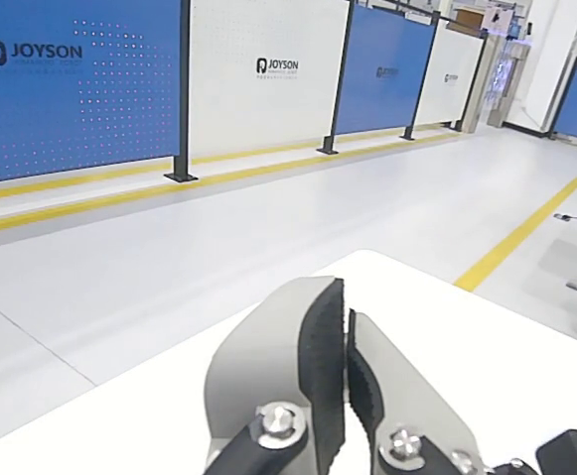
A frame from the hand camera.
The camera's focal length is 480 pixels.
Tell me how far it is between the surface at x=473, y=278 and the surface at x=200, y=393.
about 2.07 m

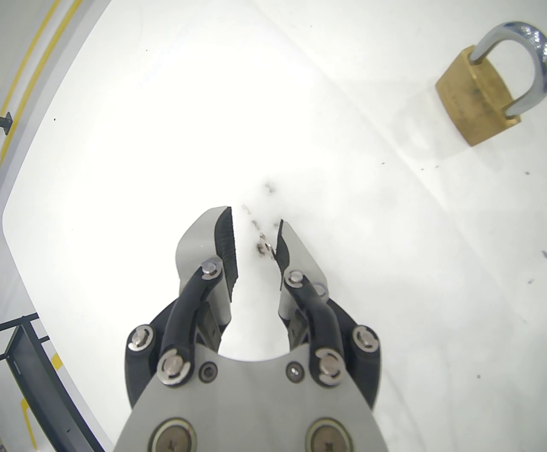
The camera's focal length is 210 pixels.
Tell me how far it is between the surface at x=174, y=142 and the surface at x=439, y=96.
about 0.20 m

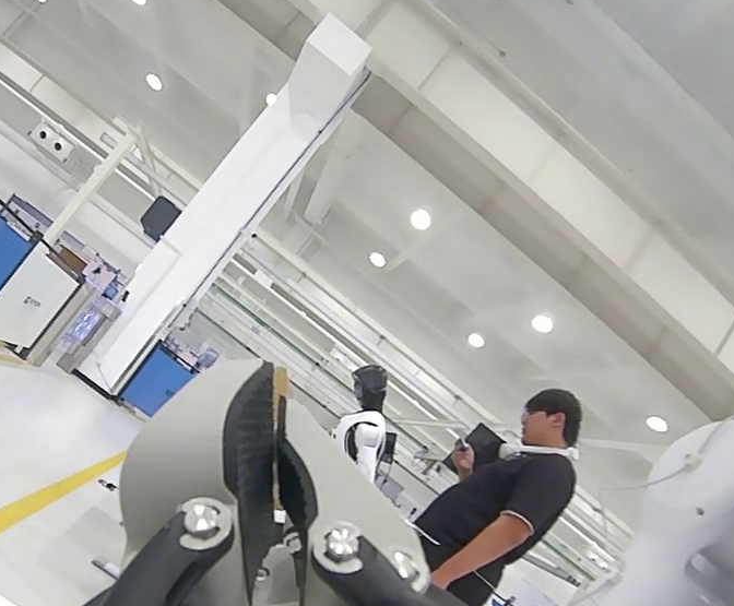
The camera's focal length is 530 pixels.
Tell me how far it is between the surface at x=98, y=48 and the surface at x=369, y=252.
about 4.28 m

